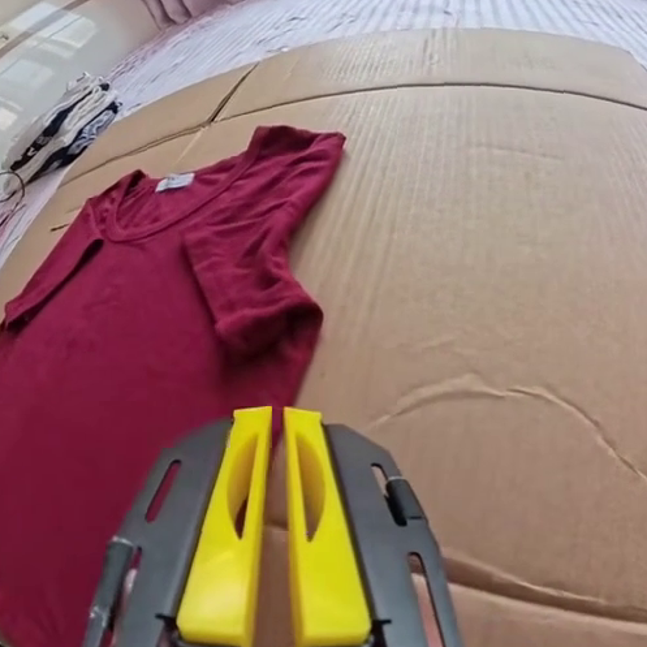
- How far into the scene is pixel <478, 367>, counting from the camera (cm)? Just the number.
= 22.5
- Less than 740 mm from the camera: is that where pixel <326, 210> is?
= yes
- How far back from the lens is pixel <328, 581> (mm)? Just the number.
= 58
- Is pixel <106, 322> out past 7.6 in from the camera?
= yes
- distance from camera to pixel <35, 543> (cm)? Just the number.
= 23.7
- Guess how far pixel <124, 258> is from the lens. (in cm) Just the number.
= 41.9
